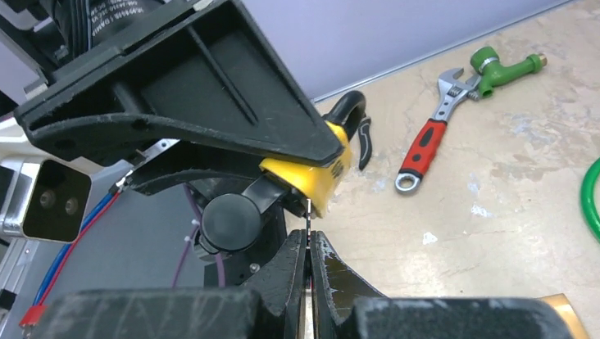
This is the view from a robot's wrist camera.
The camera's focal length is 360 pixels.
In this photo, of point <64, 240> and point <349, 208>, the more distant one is point <349, 208>.
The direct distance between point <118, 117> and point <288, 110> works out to 2.6 inches.
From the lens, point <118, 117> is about 5.6 inches away.
